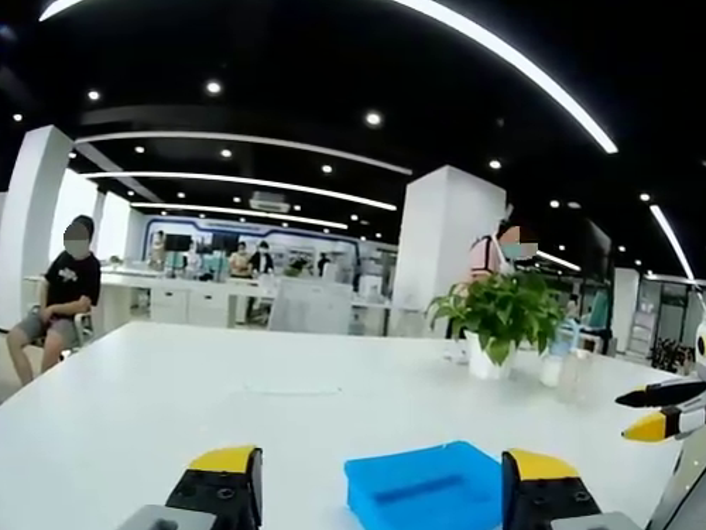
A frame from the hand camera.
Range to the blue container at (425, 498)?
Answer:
about 258 mm
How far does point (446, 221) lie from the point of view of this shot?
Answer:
about 3070 mm
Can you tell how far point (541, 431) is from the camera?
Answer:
about 417 mm
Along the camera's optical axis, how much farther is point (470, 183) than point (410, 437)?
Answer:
about 2754 mm
